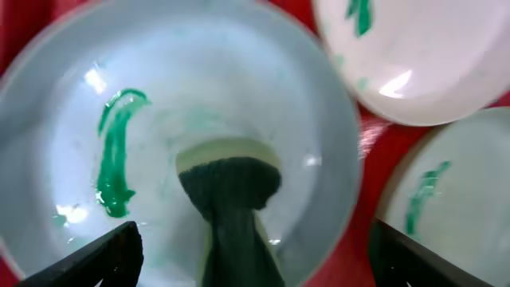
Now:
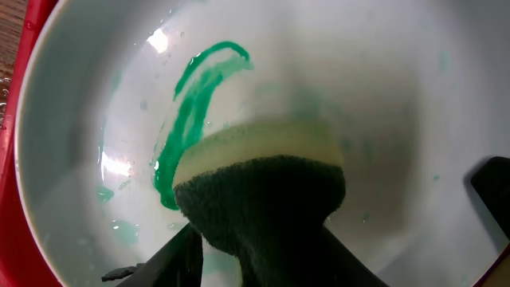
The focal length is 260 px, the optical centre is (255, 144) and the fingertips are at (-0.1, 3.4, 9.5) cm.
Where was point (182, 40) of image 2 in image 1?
[94, 93]
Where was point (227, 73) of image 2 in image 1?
[133, 110]
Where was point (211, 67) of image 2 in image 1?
[121, 108]
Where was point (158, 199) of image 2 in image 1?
[104, 212]
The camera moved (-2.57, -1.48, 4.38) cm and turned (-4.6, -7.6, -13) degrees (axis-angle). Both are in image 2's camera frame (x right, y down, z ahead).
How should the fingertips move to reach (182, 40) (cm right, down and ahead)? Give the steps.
Match in image 1: (94, 93)
Lens distortion: small, but the point shifts too little to triangulate reliably
Depth by eye ≈ 8.8 cm
Right of the camera = (x - centre x) × depth / focal length = (182 - 255) × 8.8 / 260 = -2.5 cm
Down from the camera = (y - centre y) × depth / focal length = (40 - 144) × 8.8 / 260 = -3.5 cm
Offset = (right, down, depth) - fingertips = (-2.5, -3.5, 8.8) - (-0.1, 3.4, 9.5) = (-2.4, -6.9, -0.7) cm
Between the fingers? no
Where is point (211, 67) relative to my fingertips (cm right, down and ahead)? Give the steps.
Match in image 1: (121, 108)
Lens distortion: small
With the camera's turn undone = (121, 108) rotated by (4.6, 7.6, 13) degrees = (173, 65)
Disparity in x = 173 - 211 = -38 px
Pixels from centre = 173 - 255 = -82 px
Depth = (focal length × move right - pixels from centre × move ahead) / disparity = (260 × (-2.57) - (-82) × 4.38) / (-38) = (-668.2 - (-359.16)) / (-38) = -309.04 / (-38) = 8.1 cm
Right of the camera = (x - centre x) × depth / focal length = (211 - 255) × 8.1 / 260 = -1.4 cm
Down from the camera = (y - centre y) × depth / focal length = (67 - 144) × 8.1 / 260 = -2.4 cm
Offset = (right, down, depth) - fingertips = (-1.4, -2.4, 8.1) - (-0.1, 3.4, 9.5) = (-1.3, -5.8, -1.4) cm
Between the fingers? no
